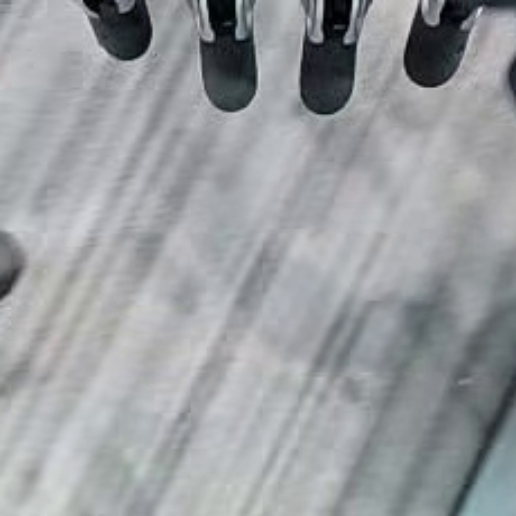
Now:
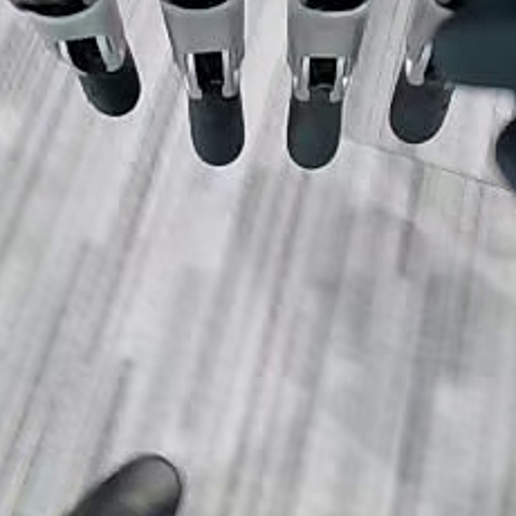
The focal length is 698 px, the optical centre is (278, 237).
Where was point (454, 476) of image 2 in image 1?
[288, 314]
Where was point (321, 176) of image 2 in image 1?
out of view
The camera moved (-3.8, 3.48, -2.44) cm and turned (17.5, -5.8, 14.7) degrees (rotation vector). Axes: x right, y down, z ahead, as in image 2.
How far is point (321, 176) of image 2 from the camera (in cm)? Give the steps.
Same point in image 1: out of view, so can't triangulate
Depth by eye: about 63.5 cm
